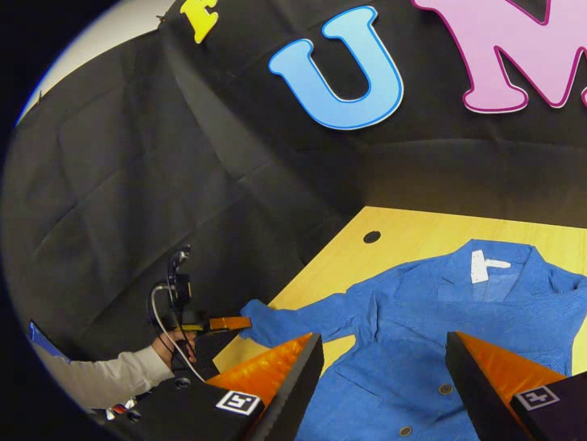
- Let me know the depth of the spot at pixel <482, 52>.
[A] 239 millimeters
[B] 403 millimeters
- [A]
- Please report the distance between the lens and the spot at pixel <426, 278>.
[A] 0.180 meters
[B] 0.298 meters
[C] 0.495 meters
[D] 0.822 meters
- [C]
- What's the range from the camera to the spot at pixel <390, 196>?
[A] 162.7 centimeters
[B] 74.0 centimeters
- [B]
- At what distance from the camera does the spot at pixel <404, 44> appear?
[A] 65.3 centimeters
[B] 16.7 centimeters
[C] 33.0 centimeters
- [C]
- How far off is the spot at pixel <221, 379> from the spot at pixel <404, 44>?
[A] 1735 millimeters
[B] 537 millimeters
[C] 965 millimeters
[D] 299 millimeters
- [B]
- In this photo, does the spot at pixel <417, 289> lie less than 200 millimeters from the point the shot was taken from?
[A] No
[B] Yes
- [A]
